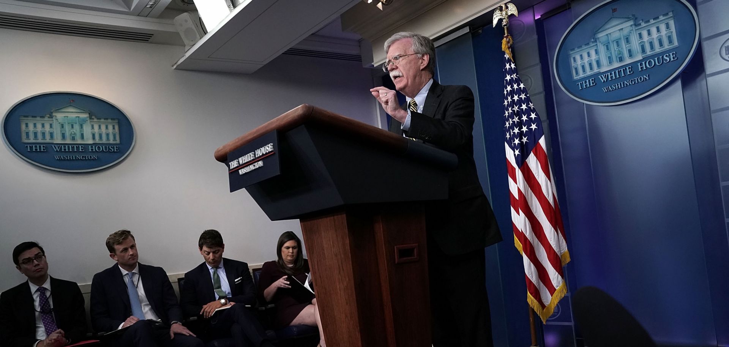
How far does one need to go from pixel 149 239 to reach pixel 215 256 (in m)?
0.80

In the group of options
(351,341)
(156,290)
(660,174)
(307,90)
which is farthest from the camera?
(307,90)

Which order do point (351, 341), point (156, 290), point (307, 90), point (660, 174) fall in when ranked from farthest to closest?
1. point (307, 90)
2. point (156, 290)
3. point (660, 174)
4. point (351, 341)

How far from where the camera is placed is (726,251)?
3.37m

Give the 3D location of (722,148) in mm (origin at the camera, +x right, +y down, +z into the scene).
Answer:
(2245, -158, 3254)

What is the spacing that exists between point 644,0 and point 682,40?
1.43ft

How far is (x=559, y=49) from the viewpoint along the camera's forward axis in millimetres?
4215

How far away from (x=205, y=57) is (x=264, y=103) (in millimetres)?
981

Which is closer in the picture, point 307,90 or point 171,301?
point 171,301

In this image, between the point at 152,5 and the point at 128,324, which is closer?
the point at 128,324

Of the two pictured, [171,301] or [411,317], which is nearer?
[411,317]

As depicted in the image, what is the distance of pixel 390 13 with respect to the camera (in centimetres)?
509

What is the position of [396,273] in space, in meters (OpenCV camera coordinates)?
(0.08, 0.25, 1.28)

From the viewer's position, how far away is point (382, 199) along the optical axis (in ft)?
4.00

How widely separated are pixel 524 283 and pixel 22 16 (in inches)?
192

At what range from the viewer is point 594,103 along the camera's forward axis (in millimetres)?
3986

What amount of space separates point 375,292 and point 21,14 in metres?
4.67

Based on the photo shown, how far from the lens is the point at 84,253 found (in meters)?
4.64

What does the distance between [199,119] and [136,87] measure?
682mm

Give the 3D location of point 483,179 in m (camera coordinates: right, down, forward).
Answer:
(1.06, 0.05, 4.64)

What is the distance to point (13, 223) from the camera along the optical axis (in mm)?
4410

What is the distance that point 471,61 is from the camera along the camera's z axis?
464 cm

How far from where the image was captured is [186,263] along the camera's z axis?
5.14m
